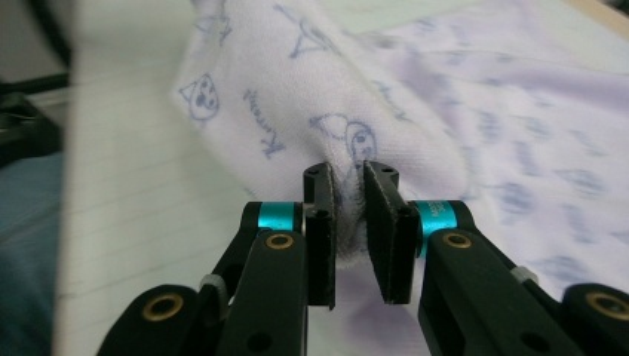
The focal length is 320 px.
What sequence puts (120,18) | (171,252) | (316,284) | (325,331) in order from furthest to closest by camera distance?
(120,18)
(171,252)
(325,331)
(316,284)

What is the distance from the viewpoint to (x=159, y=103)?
269 mm

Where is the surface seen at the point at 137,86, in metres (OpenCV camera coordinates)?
(-0.155, -0.080, 0.281)

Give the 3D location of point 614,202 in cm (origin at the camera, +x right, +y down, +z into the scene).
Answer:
(19.6, 1.6, 20.9)

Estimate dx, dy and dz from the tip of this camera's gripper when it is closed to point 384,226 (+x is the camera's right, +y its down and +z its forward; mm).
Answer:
(9, 6, -29)

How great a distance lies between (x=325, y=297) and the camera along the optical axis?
0.262 ft

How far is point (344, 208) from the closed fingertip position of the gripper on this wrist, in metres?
0.006

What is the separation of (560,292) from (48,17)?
510 millimetres

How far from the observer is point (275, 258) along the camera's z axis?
62mm

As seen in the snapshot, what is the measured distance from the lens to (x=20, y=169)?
0.334m

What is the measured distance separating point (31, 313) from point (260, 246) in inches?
14.46

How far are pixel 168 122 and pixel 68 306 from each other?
141 millimetres

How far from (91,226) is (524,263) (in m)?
0.267

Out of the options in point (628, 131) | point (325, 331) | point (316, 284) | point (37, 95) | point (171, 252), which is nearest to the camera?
point (316, 284)

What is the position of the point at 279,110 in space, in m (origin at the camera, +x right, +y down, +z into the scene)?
(-0.013, -0.026, 0.126)

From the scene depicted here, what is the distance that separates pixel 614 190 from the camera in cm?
21.4

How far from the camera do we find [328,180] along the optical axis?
0.093 m

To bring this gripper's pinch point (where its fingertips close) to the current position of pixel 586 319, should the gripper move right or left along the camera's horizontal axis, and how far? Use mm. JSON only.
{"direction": "right", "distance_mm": 33}

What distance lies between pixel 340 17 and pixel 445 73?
130 millimetres

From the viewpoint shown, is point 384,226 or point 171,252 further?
point 171,252

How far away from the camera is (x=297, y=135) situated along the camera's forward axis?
0.124 m

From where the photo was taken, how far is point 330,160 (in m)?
0.115

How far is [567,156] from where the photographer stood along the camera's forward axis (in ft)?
0.757

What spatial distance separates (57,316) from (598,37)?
0.488 m

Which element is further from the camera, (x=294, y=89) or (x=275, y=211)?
(x=294, y=89)

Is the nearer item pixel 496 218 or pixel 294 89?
pixel 294 89

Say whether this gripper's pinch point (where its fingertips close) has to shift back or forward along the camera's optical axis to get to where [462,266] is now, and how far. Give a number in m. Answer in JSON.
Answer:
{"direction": "back", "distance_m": 0.054}
